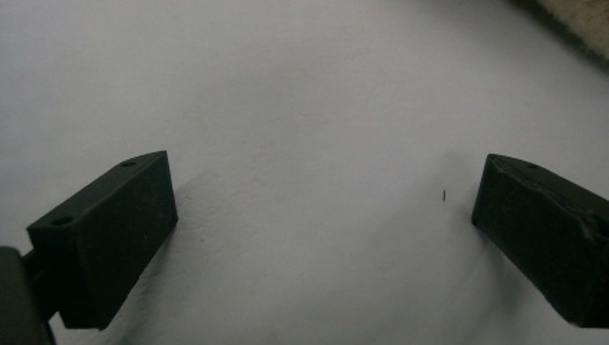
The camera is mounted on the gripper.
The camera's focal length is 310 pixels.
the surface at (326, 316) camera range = 8.6 centimeters
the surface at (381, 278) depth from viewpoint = 9.0 centimeters
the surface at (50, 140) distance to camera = 10.7 centimeters
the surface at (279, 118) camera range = 11.2 centimeters
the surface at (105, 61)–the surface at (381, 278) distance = 12.8 centimeters
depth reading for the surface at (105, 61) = 12.1 centimeters
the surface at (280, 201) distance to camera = 9.9 centimeters
